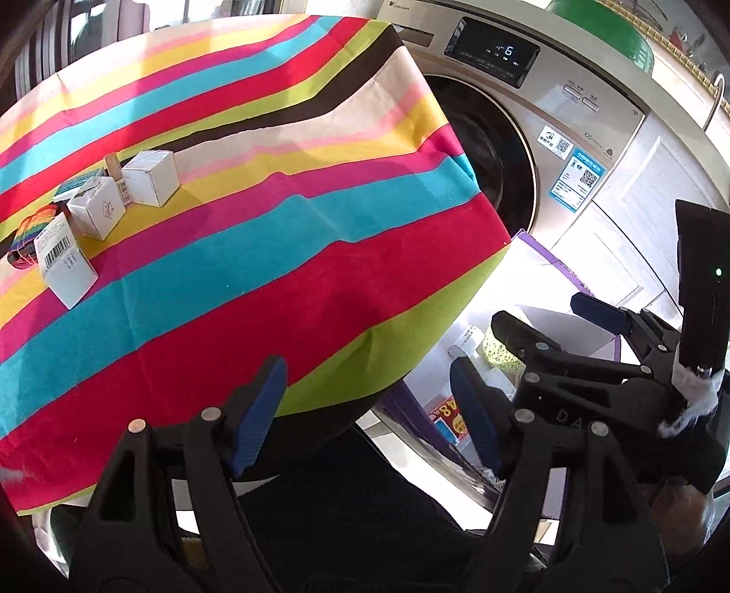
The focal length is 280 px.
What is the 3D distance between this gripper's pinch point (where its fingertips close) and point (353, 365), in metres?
0.038

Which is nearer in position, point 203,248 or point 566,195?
point 203,248

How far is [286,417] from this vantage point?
144 mm

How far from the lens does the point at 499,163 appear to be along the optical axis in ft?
1.408

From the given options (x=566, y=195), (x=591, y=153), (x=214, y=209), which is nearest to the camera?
(x=214, y=209)

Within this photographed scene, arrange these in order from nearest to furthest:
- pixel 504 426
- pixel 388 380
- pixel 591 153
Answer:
pixel 504 426, pixel 388 380, pixel 591 153

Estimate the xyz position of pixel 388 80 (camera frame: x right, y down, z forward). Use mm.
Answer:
(28, -272, 301)

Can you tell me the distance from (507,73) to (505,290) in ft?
1.243

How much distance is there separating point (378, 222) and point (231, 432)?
0.193 m

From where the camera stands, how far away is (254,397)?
0.275 feet

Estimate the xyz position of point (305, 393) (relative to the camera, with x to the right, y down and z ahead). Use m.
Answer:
(-0.036, 0.062, 0.150)

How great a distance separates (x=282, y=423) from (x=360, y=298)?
0.092 meters

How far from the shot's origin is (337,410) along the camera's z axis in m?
0.159

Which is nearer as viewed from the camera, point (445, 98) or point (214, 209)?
point (214, 209)

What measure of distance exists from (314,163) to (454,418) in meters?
0.293

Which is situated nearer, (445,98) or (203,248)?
(203,248)

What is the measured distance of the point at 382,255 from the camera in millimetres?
206

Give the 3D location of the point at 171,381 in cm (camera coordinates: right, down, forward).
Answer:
(-11.6, 5.6, 13.0)

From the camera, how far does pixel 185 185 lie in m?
0.213

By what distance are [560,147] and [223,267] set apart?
507 mm

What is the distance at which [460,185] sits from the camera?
0.956 feet

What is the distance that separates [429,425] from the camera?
18.0cm

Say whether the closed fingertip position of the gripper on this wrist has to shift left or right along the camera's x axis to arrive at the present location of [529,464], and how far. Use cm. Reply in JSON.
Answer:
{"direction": "right", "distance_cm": 4.1}

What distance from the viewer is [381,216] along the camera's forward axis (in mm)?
233

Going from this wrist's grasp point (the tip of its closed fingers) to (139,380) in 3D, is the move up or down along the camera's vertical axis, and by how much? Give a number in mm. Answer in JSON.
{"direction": "down", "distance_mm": 24}

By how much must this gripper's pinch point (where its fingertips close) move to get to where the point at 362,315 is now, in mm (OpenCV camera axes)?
(-3, -16, 45)

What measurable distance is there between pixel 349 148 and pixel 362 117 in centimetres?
8.8
